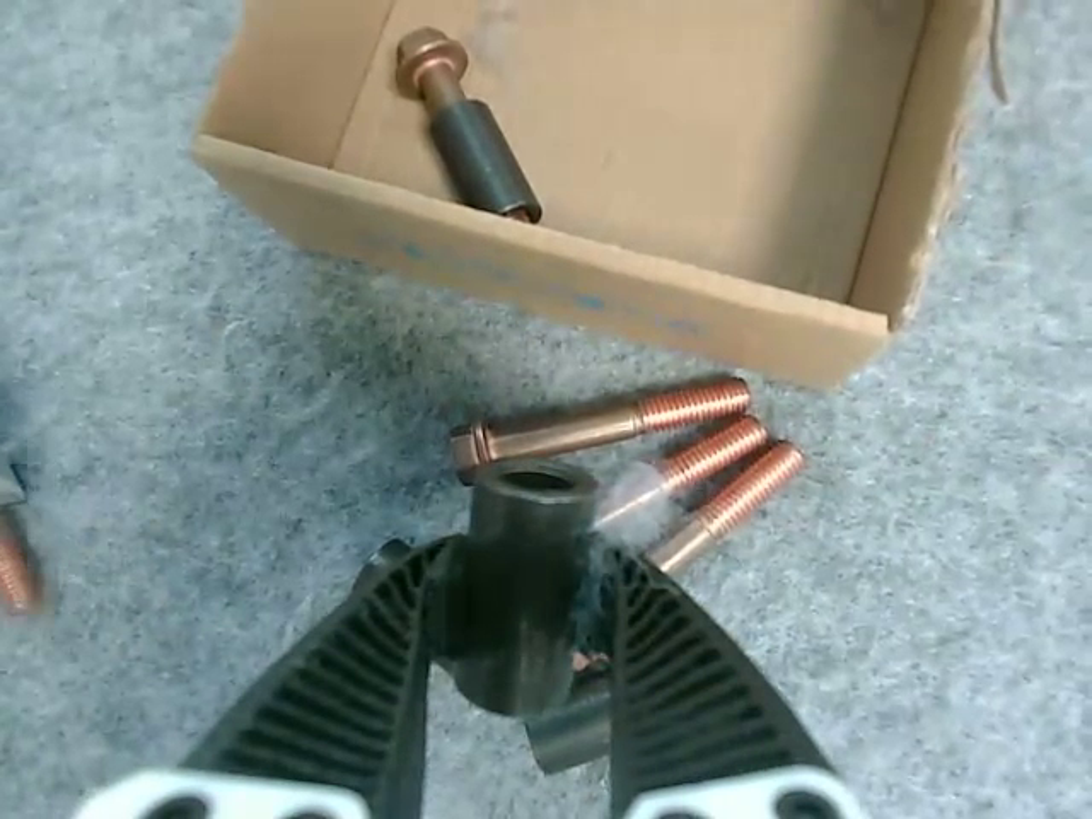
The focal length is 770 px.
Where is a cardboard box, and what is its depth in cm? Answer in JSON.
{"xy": [512, 265], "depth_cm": 16.8}
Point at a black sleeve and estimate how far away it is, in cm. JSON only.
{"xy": [512, 546], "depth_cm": 11.2}
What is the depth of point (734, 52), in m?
0.207
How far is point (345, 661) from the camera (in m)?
0.093
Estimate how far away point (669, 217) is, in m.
0.201
